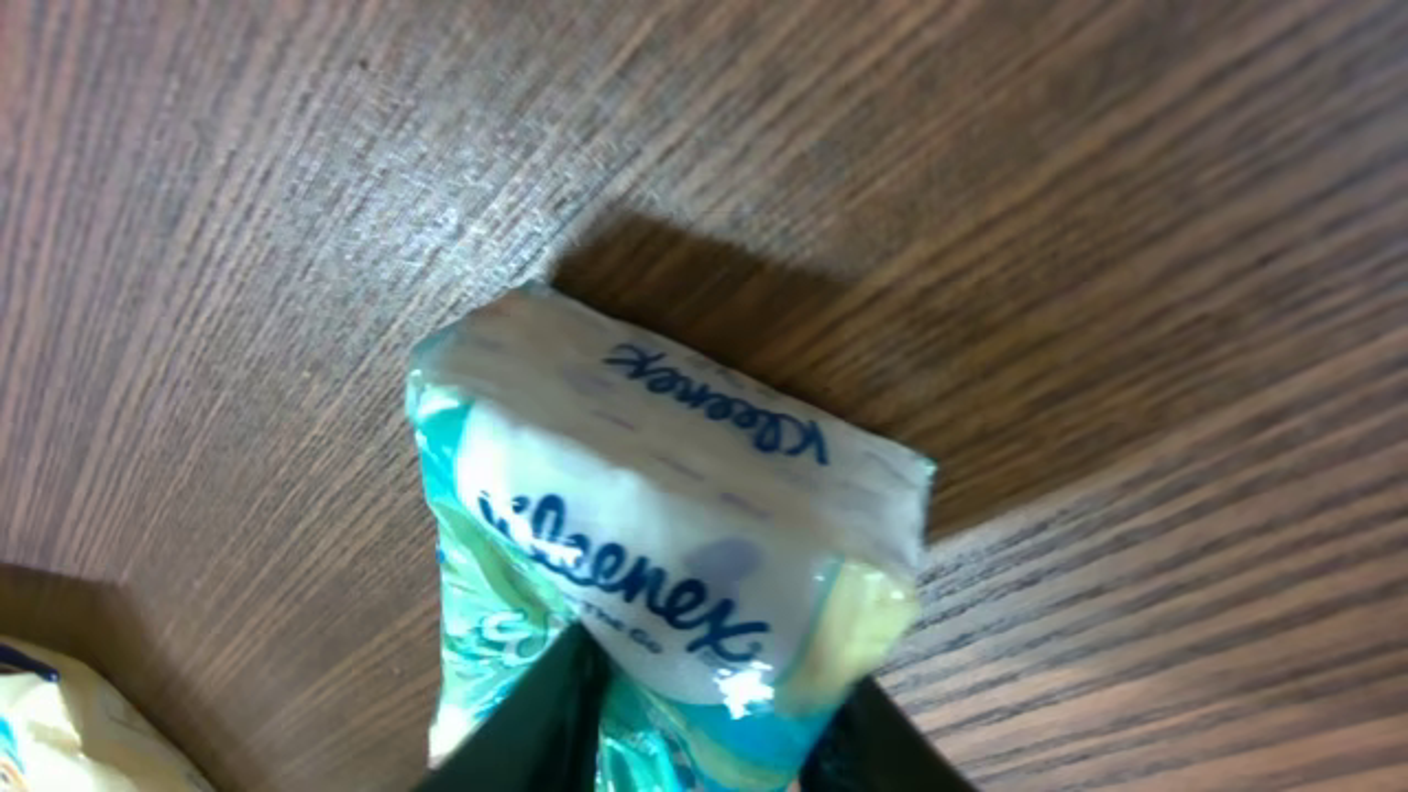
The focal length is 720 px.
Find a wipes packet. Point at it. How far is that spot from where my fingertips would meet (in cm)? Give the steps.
Where the fingertips would meet: at (695, 656), depth ≈ 9.5 cm
Wipes packet: at (676, 513), depth ≈ 6.5 cm
Ahead = object depth − fingertip depth = 6.5 − 9.5 = -3.0 cm
Right of the fingertips ≈ -0.2 cm
Down from the fingertips ≈ -2.4 cm
Straight-line distance = √(ahead² + right² + down²) = √((-3.0)² + (-0.2)² + (-2.4)²) = 3.8 cm
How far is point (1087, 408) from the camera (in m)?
0.073
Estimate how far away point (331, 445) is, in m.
0.114
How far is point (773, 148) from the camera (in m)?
0.069
